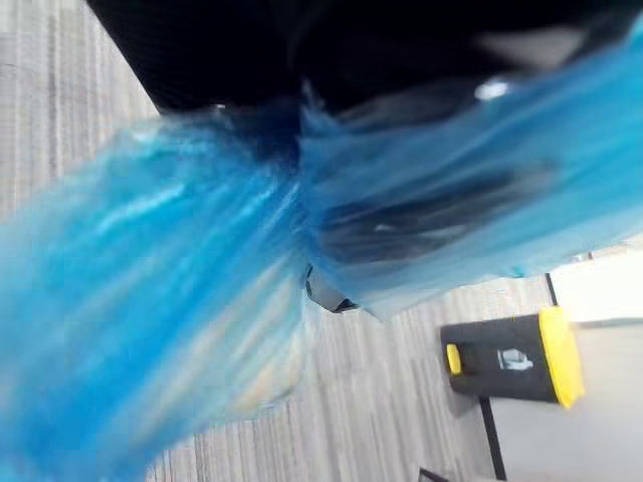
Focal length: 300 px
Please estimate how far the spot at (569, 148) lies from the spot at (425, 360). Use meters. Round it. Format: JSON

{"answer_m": 1.35}

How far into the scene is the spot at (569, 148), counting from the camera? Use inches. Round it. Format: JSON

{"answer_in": 2}

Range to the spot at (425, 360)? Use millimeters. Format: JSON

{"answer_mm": 1262}

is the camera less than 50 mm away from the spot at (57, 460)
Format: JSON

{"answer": false}

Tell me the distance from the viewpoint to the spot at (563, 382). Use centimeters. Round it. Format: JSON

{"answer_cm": 116}

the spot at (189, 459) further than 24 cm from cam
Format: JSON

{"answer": true}

